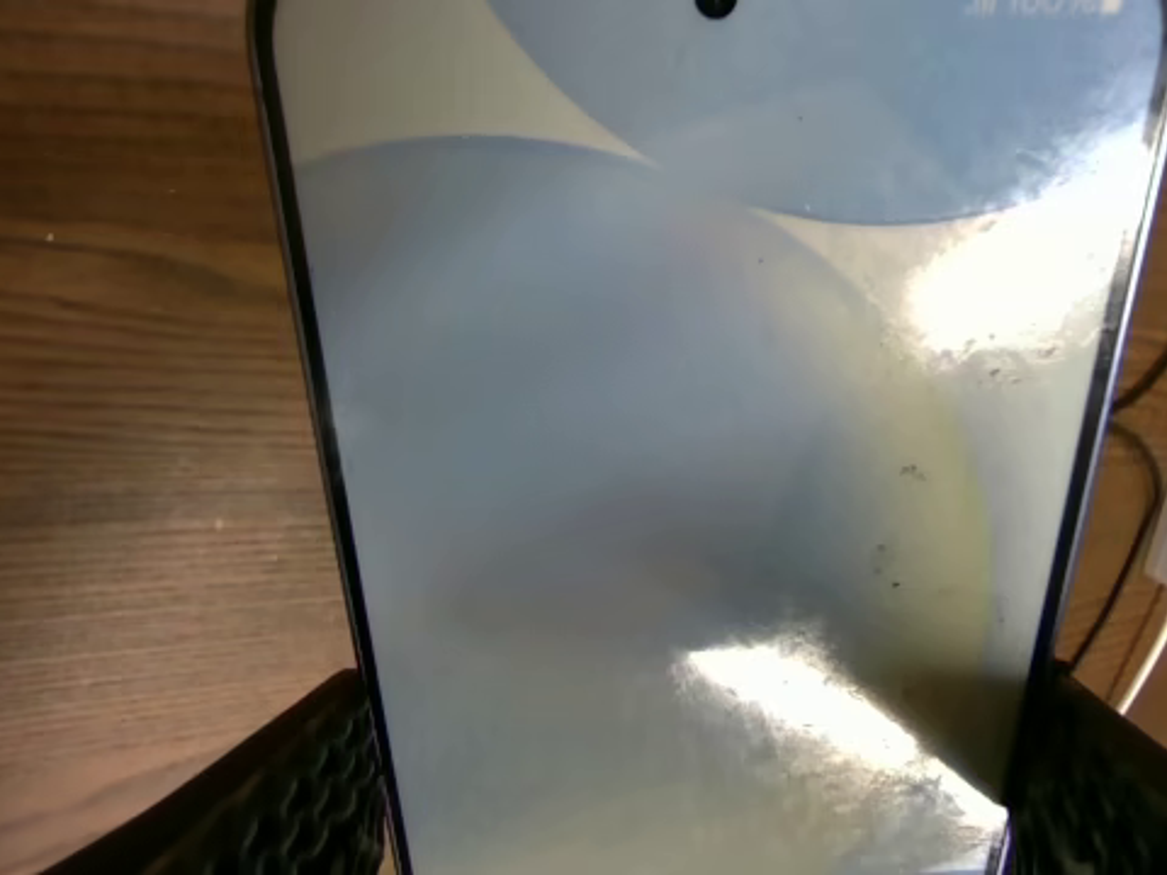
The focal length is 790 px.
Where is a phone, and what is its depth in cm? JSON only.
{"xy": [711, 241], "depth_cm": 7.3}
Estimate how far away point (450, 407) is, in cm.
7.8
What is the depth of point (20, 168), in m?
0.181
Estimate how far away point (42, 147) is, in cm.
18.2
